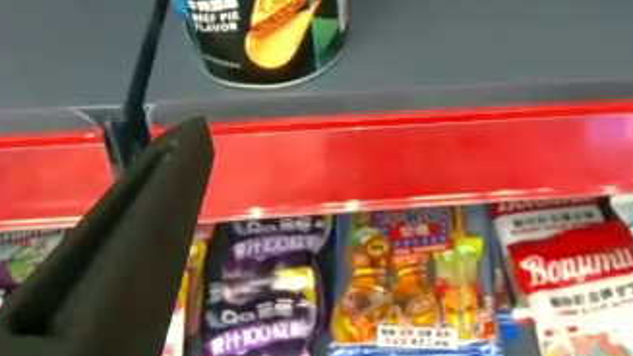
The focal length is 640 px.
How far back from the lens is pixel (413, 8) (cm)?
Approx. 27.3 centimeters
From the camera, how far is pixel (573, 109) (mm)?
Approx. 232 millimeters
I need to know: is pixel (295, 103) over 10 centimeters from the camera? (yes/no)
Yes
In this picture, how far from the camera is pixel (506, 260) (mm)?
Approx. 614 millimeters
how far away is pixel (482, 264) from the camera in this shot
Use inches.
Approx. 23.8 inches
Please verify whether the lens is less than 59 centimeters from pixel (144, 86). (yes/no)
Yes
